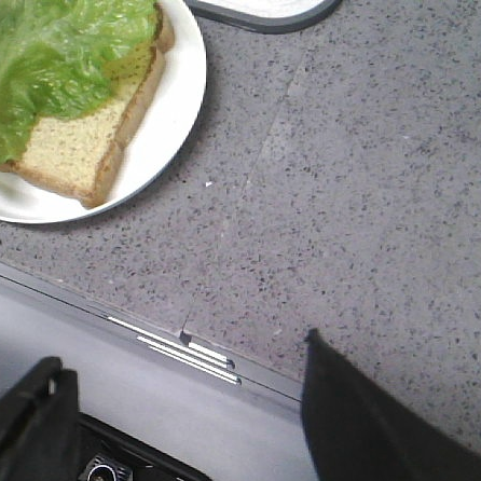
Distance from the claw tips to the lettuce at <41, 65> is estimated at 24.7 cm.
